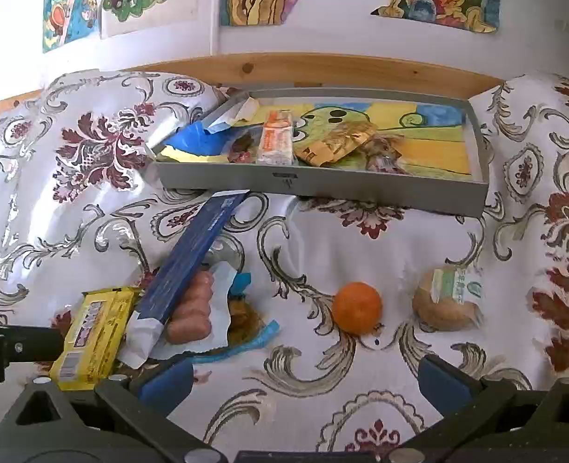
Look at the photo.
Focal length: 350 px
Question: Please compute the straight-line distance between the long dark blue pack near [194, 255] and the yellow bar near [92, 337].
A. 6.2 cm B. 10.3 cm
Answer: B

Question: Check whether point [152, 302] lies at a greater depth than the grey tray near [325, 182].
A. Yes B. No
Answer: B

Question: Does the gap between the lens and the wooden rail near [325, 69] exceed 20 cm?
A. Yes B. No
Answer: A

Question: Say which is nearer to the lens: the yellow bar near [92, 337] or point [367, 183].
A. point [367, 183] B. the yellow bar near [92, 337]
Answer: B

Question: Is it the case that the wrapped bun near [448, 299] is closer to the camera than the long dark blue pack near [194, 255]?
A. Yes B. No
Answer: A

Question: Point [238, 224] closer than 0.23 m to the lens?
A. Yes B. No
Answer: B

